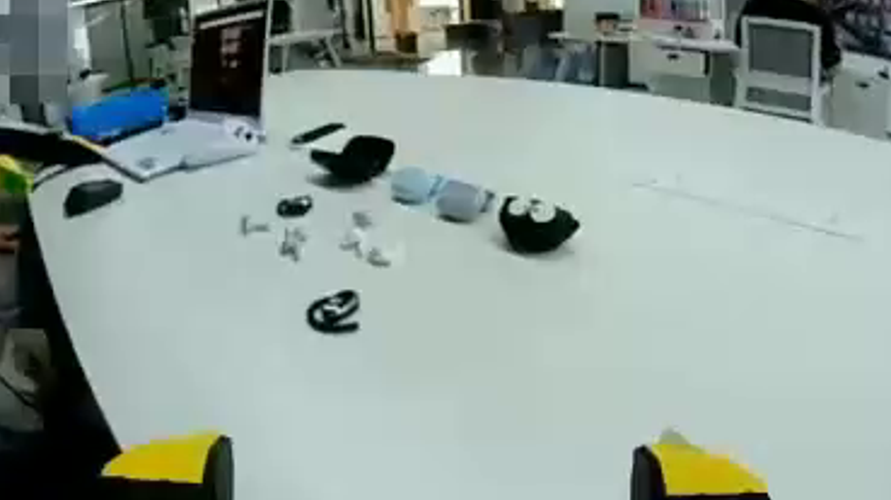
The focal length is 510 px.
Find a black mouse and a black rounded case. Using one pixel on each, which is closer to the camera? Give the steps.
Black mouse: pixel (92, 194), depth ≈ 60.7 cm
Black rounded case: pixel (537, 228), depth ≈ 43.2 cm
Compare the depths: 43.2 < 60.7
Closer: black rounded case
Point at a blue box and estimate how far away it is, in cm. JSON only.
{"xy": [121, 109], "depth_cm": 111.1}
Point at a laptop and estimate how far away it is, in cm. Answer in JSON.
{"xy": [206, 112], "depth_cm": 98.6}
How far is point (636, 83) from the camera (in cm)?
388.8
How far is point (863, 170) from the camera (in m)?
0.591
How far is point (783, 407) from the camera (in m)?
0.239
